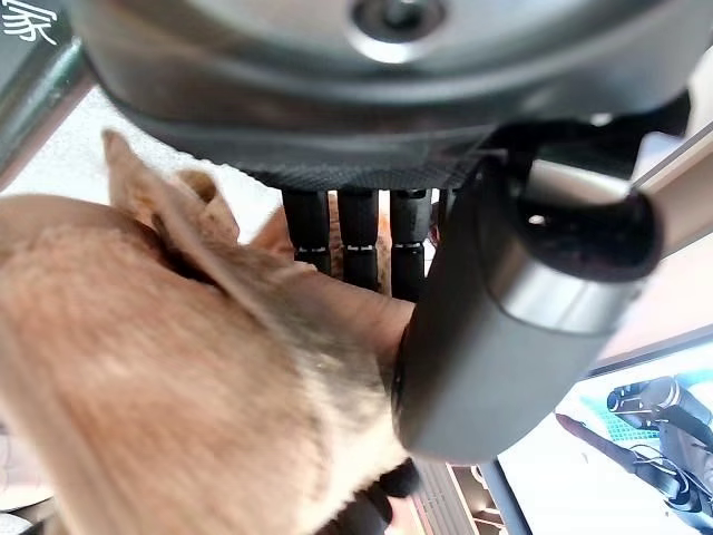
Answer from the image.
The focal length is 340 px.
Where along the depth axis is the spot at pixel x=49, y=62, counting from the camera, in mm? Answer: Close to 220 millimetres.
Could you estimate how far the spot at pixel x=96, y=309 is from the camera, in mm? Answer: I'd estimate 81 millimetres.
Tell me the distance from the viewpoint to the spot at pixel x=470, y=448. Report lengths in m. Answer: 0.086 metres, roughly.
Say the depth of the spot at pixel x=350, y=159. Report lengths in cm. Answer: The camera is 5.9 centimetres from the spot at pixel x=350, y=159.
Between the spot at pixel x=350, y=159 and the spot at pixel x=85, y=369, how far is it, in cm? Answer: 7.5 centimetres
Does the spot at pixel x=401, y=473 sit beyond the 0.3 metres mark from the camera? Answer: no
